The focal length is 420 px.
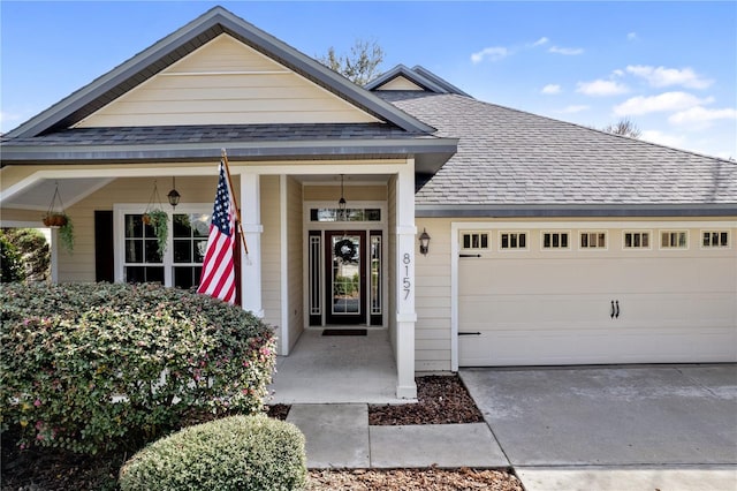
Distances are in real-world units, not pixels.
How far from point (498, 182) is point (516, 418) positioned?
3.68m

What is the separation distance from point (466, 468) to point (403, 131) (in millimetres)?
3793

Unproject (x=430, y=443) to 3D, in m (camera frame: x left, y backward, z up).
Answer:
(-0.62, -4.21, -2.00)

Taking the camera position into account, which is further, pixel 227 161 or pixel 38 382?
pixel 227 161

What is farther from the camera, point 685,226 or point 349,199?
point 349,199

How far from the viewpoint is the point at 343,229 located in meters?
9.06

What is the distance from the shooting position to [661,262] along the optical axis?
6.82 metres

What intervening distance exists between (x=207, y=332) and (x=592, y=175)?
652 centimetres

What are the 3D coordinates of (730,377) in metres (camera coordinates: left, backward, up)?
(-5.40, -6.22, -1.97)

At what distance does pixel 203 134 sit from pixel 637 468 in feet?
19.5

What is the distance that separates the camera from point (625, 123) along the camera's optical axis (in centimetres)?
2750

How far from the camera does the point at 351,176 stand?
8008mm

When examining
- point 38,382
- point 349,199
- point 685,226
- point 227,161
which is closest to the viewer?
point 38,382

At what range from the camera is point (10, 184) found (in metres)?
5.37

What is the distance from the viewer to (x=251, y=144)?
16.4 ft

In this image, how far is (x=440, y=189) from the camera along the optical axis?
6.67 metres

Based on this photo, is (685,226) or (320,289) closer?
(685,226)

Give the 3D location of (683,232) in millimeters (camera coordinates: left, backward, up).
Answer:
(-5170, -6840, 217)

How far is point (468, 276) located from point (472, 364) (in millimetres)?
1436

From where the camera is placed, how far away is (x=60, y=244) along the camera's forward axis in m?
7.59

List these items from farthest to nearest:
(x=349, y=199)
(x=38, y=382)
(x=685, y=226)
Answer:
(x=349, y=199) → (x=685, y=226) → (x=38, y=382)

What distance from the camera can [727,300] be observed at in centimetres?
686

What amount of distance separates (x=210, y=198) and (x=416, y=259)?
3.89m
